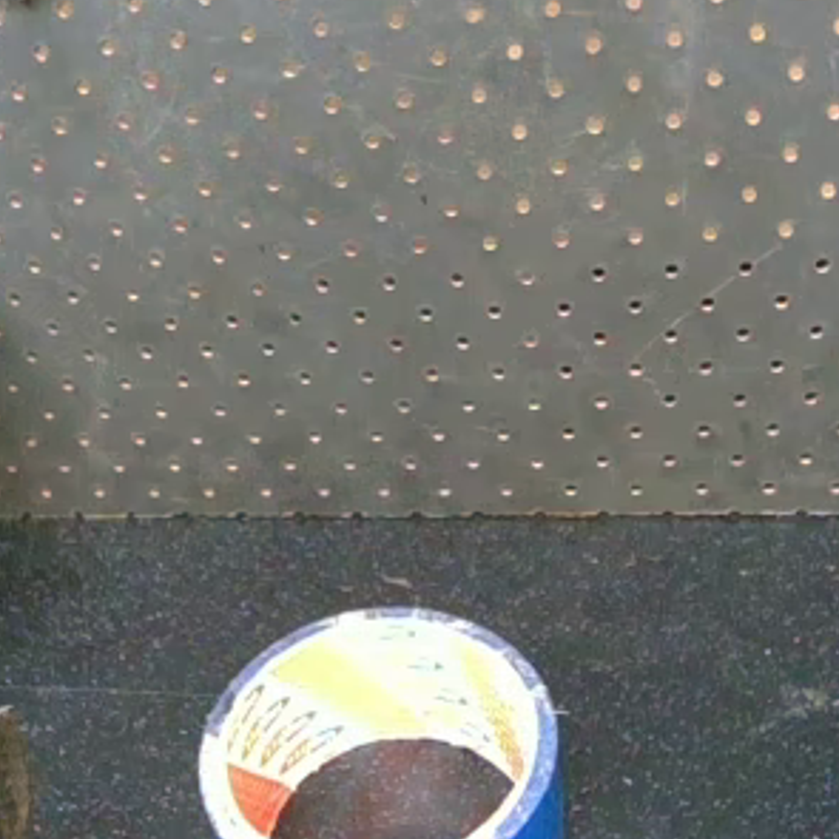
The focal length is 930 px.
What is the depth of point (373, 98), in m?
0.32
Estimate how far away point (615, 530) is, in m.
0.38
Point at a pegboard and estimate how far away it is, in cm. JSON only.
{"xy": [723, 209], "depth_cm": 32.4}
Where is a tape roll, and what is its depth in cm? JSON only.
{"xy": [382, 678], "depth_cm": 27.6}
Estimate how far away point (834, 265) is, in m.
0.33
